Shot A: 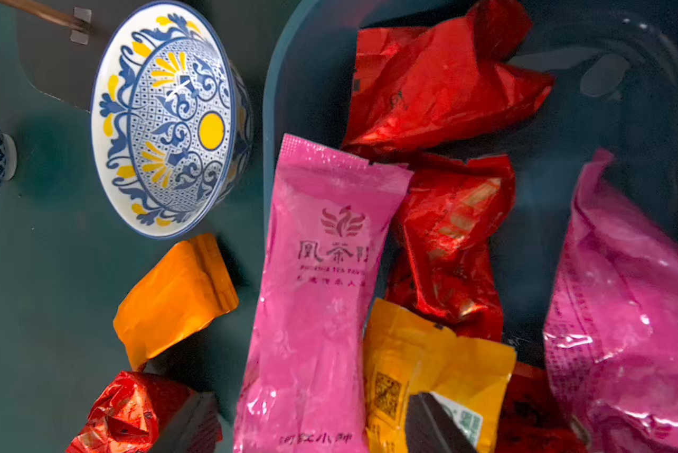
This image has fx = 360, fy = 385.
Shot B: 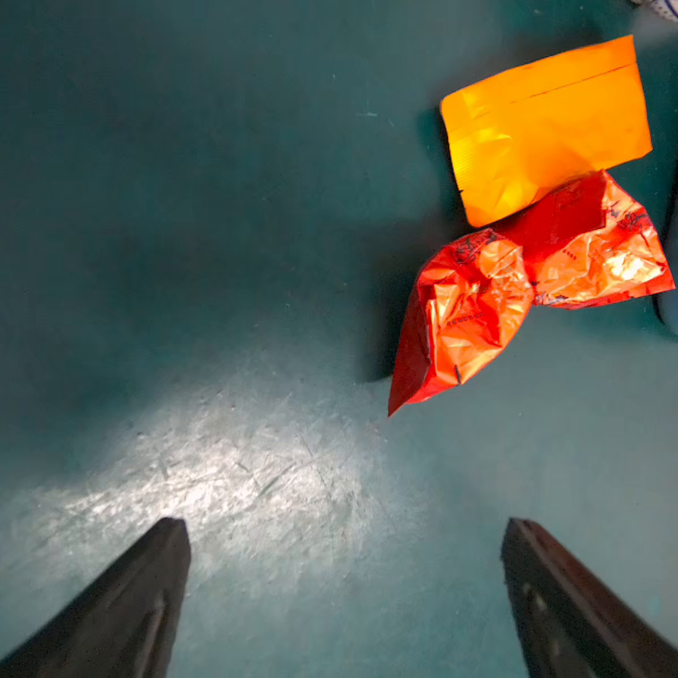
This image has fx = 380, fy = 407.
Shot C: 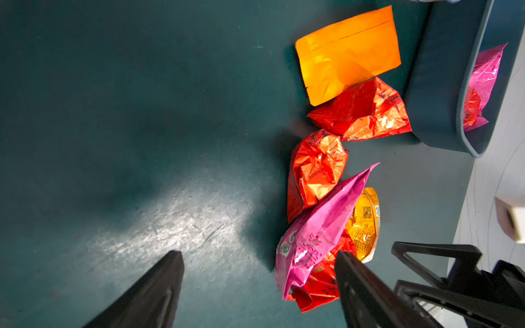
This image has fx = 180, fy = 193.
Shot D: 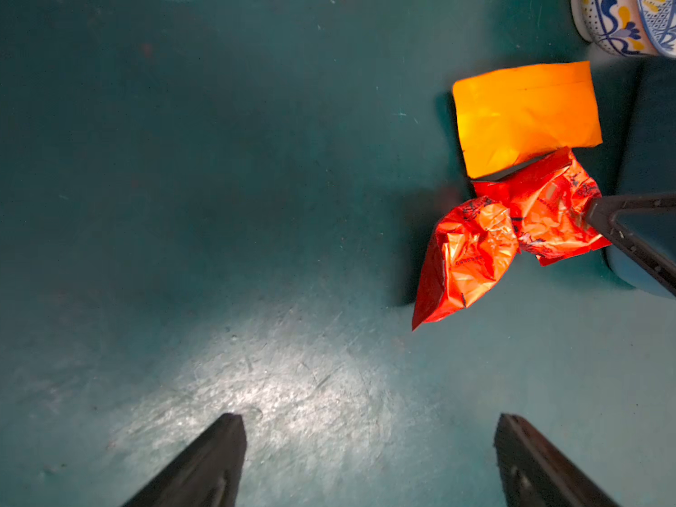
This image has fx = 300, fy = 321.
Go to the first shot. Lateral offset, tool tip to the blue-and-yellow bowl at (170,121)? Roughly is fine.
0.08 meters to the left
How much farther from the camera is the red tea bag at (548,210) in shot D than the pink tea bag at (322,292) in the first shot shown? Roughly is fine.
0.05 meters
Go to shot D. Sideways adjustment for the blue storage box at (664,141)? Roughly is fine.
0.24 meters to the right
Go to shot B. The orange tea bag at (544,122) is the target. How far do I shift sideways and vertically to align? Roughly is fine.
0.09 meters to the right and 0.09 meters up
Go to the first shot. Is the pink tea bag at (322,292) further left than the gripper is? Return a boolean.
false
